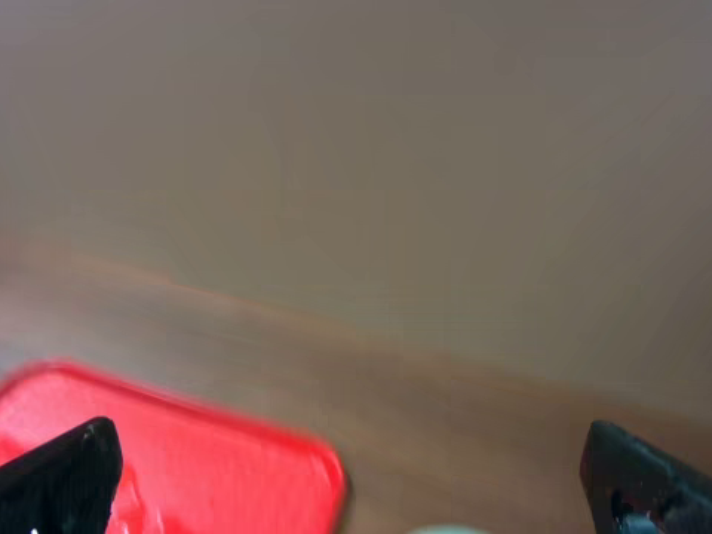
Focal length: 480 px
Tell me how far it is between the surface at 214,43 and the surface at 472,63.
approximately 0.276 m
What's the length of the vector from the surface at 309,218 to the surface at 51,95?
approximately 0.378 m
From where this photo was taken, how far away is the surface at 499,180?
approximately 0.507 m
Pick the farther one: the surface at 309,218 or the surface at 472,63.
the surface at 309,218
